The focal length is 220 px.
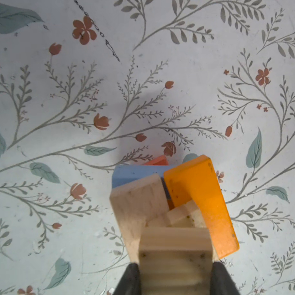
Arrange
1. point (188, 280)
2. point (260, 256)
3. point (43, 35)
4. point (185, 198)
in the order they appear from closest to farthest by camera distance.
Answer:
point (188, 280), point (185, 198), point (43, 35), point (260, 256)

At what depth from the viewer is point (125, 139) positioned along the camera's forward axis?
0.174 metres

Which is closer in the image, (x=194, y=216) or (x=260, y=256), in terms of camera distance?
(x=194, y=216)

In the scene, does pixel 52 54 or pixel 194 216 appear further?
pixel 52 54

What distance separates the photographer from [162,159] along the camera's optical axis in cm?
16.9

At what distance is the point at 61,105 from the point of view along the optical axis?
0.169 metres

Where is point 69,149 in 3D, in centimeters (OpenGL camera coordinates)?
(-5.7, -0.2, -17.3)

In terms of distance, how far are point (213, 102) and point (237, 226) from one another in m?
0.108

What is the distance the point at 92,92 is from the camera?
6.63 inches

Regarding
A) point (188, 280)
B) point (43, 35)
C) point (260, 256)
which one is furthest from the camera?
point (260, 256)

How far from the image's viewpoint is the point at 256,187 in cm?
18.4

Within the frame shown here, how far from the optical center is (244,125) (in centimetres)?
17.6

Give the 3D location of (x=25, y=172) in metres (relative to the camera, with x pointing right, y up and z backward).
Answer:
(-0.088, -0.018, -0.174)

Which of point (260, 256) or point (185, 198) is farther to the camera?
point (260, 256)

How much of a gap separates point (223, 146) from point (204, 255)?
4.33 inches

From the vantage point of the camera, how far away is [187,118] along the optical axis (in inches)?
6.83

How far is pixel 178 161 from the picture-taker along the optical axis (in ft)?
0.584

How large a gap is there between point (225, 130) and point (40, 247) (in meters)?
0.172

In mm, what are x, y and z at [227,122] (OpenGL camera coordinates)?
(67, 20, -175)

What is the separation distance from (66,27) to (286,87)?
0.178 m

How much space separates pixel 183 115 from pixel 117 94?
0.053 metres

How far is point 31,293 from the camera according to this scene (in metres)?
0.187

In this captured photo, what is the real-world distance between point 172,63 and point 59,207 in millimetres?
136
